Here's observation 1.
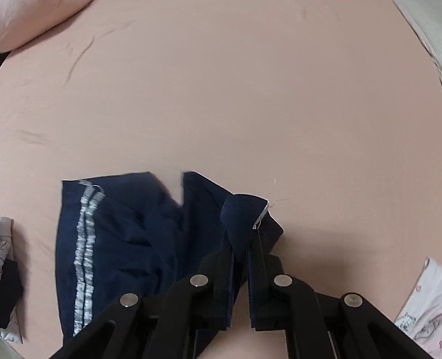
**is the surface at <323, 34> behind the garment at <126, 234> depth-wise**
yes

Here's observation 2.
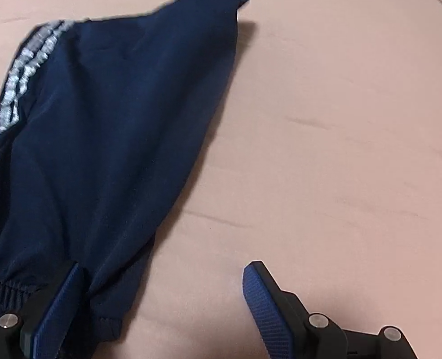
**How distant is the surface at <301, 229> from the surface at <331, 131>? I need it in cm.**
around 6.8 cm

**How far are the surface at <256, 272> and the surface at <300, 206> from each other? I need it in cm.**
around 4.8 cm

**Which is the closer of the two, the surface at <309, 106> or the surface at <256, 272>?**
the surface at <256, 272>

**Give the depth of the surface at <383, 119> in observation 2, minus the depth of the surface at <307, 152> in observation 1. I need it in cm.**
-8.4 cm

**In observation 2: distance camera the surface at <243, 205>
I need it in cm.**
around 13.5 cm

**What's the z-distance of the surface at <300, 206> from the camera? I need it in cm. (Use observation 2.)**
around 13.5 cm

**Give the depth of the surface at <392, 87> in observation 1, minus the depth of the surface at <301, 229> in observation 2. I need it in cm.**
13.6 cm

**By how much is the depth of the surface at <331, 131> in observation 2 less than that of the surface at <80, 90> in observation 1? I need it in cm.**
18.7 cm

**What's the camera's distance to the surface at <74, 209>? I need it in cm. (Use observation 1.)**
around 26.2 cm

